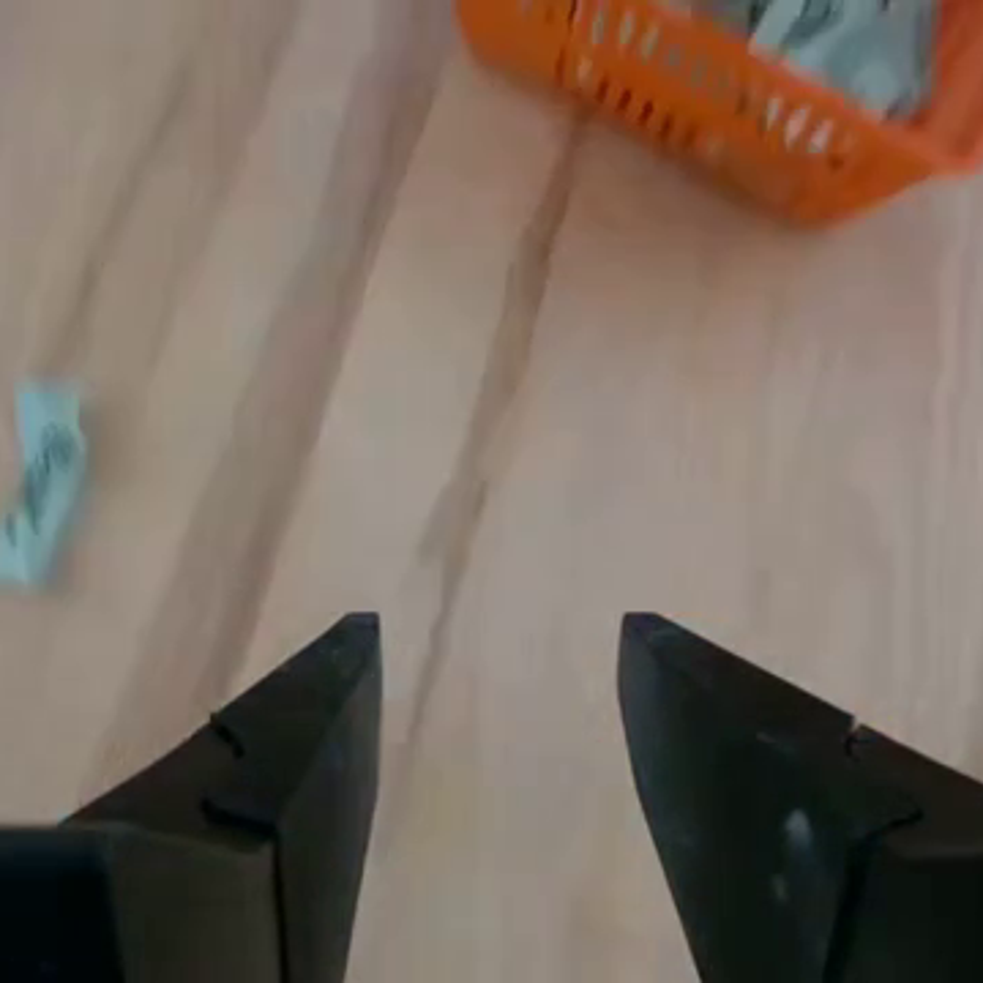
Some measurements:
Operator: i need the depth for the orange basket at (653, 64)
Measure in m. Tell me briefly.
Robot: Somewhere near 0.226 meters.
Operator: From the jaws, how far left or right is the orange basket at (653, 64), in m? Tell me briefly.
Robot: 0.051 meters to the right, more or less.
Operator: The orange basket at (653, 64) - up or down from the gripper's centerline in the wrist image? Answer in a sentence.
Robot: It has to go up to point at the orange basket at (653, 64).
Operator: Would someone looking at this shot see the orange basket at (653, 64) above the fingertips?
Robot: Yes.
